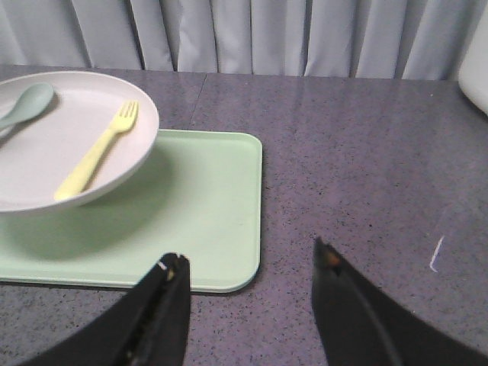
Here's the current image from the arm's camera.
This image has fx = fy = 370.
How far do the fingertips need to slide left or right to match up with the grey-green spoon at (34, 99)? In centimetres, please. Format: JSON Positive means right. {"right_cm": -24.6}
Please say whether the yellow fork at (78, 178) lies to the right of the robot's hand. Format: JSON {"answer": false}
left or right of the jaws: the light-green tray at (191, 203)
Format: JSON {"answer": "left"}
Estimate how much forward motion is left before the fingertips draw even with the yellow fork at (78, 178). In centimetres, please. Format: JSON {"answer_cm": 24.3}
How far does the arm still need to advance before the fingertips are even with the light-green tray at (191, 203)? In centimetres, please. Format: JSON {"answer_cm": 29.1}
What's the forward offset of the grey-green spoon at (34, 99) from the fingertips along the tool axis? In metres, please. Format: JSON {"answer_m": 0.343}
